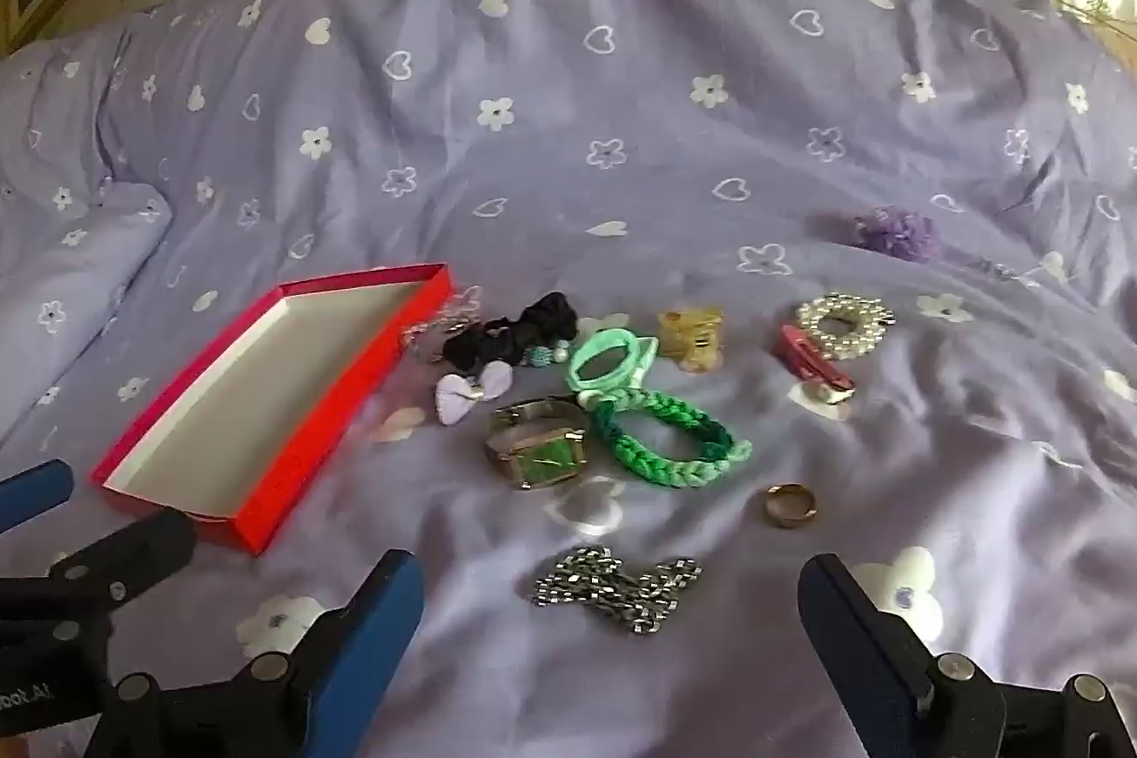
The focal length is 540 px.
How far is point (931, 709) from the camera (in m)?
0.062
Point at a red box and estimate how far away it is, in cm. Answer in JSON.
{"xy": [239, 432], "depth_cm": 32.2}
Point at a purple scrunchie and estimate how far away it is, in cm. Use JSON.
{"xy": [892, 231], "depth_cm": 37.7}
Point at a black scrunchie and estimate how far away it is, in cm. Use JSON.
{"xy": [549, 322], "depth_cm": 31.6}
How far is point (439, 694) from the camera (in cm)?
15.4
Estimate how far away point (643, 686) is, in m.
0.157
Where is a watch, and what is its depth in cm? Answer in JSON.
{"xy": [549, 456], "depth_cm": 24.6}
